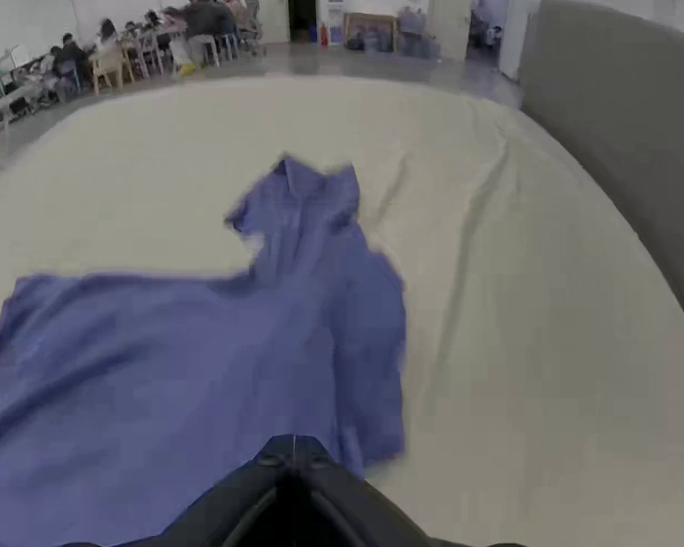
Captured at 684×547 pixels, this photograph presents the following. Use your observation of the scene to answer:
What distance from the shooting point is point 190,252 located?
0.37 metres

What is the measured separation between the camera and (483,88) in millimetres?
4053

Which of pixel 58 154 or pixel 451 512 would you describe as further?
pixel 58 154

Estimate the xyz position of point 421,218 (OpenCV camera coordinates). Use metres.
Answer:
(0.114, -0.079, 0.442)

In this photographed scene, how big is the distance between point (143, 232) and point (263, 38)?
283.08 inches

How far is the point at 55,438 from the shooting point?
0.18 m

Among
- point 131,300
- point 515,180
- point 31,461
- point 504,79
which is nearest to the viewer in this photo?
point 31,461

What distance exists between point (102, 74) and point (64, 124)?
4.52 m

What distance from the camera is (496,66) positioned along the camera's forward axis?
18.643 feet

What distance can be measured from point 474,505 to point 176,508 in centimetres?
23.9

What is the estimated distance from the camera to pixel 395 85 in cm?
101.2

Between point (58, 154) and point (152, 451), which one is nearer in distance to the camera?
point (152, 451)

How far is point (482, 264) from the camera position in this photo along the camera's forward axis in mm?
391

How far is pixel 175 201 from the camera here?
1.455 ft

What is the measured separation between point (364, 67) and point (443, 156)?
4.43 m

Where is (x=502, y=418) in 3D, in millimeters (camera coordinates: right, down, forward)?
(156, 130, 254)

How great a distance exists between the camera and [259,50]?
15.877 ft

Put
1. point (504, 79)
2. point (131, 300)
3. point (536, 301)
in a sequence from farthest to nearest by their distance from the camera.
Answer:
point (504, 79), point (536, 301), point (131, 300)

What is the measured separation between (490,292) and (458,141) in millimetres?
455

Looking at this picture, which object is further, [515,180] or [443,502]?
[515,180]

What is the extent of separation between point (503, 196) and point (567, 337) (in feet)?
0.93

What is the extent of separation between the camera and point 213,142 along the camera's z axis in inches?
23.53

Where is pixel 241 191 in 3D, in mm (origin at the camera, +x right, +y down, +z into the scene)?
(-150, -129, 463)
